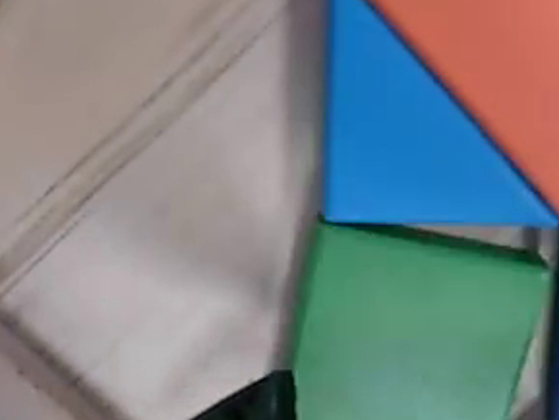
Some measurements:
1. Estimate the camera's range to the surface at (322, 279). Give it in inches. Leave out the unit.
4.8
2. How far does the camera sit from the surface at (205, 318)? Give it in inches. Leave out the unit.
5.3
3. Is the gap between the camera and the surface at (126, 151) smaller than 2.9 in? True or false?
false
4. How far off is the surface at (511, 215) from whoever took this picture? Give it in inches. Leave out the unit.
4.7
5. i need the depth for the surface at (515, 378)
Give it in inches. Leave out the unit.
4.9
